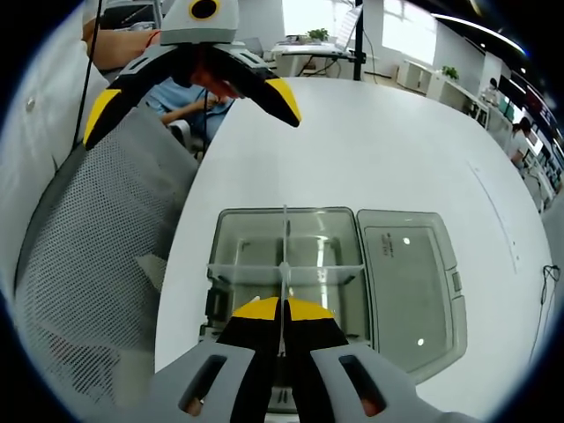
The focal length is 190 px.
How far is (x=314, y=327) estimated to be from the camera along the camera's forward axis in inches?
2.94

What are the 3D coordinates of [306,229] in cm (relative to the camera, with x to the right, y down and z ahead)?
(2.3, 1.3, 17.6)

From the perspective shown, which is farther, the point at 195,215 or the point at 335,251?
the point at 195,215

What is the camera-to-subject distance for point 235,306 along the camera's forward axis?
154 mm

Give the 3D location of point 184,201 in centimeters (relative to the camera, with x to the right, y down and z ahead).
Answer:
(-14.6, -2.2, 25.2)

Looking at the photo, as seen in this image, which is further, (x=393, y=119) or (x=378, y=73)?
(x=378, y=73)

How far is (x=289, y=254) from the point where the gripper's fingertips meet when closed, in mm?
60

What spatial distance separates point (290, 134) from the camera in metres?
0.303

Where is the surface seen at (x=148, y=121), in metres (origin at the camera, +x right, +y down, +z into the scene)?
(-0.190, -0.134, 0.188)

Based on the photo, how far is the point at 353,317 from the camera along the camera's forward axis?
0.127 m

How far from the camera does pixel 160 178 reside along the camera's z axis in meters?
0.217

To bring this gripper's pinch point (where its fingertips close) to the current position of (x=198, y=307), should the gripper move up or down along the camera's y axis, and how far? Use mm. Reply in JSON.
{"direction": "down", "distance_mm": 27}

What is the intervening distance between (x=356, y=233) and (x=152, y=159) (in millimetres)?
264

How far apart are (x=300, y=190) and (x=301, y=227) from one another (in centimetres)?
6.9

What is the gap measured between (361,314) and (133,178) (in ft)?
0.933

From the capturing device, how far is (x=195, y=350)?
4.9 cm

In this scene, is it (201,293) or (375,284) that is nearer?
(375,284)

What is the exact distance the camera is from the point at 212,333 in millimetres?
106

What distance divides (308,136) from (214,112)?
876 mm

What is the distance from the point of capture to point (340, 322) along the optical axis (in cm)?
13.9

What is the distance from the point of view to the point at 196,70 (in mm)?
140

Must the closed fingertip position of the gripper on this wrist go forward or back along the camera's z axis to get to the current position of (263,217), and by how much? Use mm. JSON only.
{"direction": "forward", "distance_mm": 35}

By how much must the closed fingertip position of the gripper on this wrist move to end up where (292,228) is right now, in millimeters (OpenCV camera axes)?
(5, -50, 53)

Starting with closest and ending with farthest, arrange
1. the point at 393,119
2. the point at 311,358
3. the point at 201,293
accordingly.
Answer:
the point at 311,358 → the point at 201,293 → the point at 393,119

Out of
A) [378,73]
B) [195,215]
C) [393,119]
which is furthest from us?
[378,73]

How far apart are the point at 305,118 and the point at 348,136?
0.323ft

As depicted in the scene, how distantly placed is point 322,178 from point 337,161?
45 millimetres
